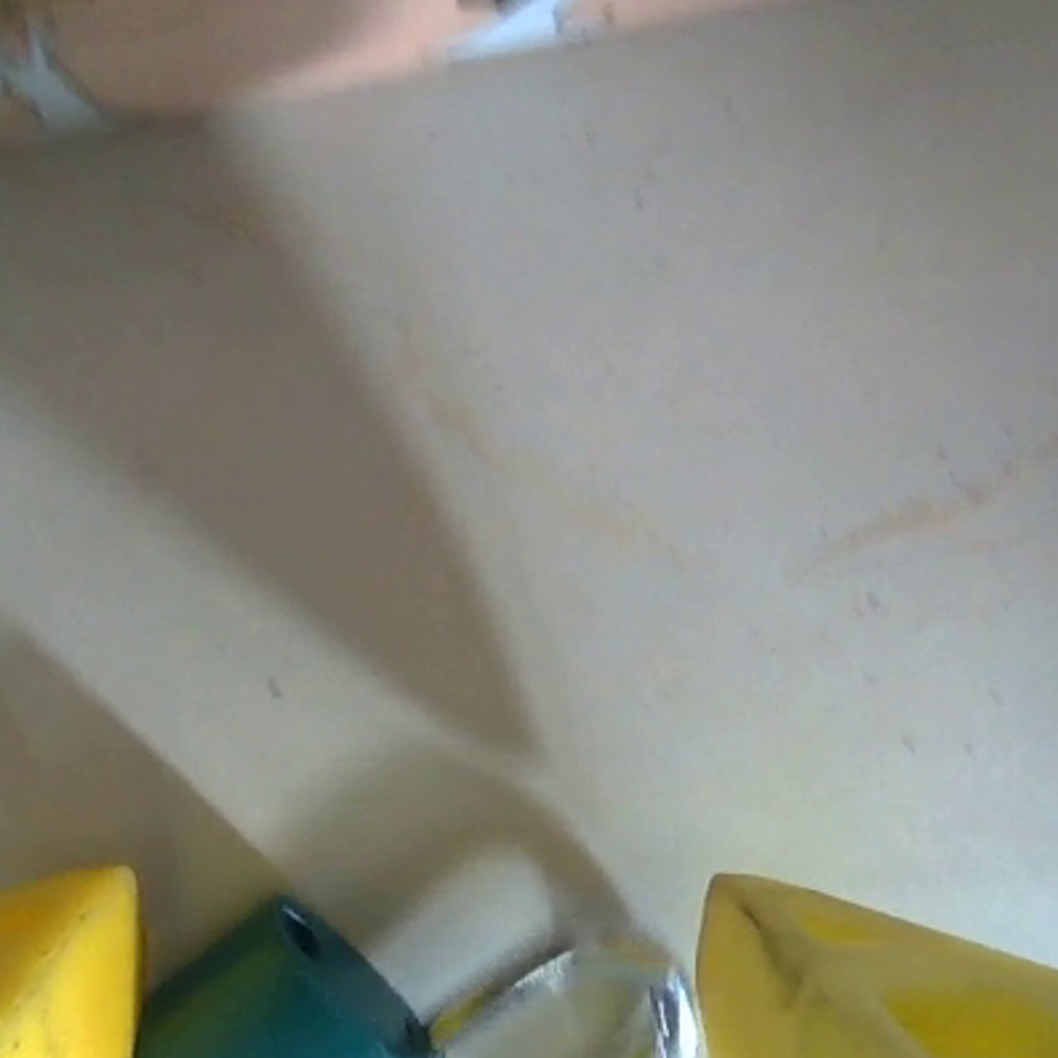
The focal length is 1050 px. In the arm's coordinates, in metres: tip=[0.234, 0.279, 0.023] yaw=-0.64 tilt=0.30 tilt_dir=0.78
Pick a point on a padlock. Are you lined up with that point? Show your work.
Padlock: at (286, 1056)
Where the gripper would land: (424, 891)
Gap right in the image ≈ -0.012 m
Gap up in the image ≈ -0.009 m
Image right, in the arm's axes = (cos(yaw), sin(yaw)) = (cos(-0.64), sin(-0.64)) = (0.802, -0.597)
Image up, in the arm's axes = (-sin(yaw), cos(yaw)) = (0.597, 0.802)
Move = gap right × image right + gap up × image up = -0.012 × (0.802, -0.597) + (-0.009) × (0.597, 0.802) = (-0.015, 0.000) m
Target = tip + move = (0.234, 0.279) + (-0.015, 0.000) = (0.219, 0.279) m
Length of the move = √((-0.015)² + 0.000²) = 0.015 m
Lined up (within 0.02 m)? 0.015 < 0.02, so yes
